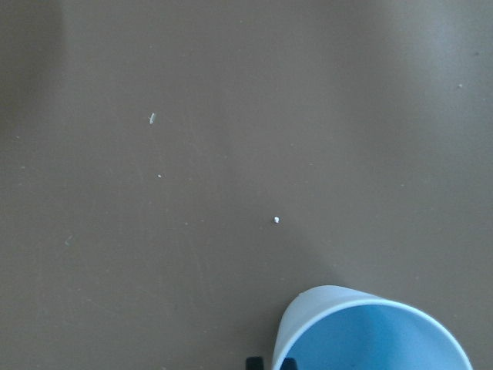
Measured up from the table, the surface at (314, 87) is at 0.0 centimeters.
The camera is 21.9 centimeters above the table.
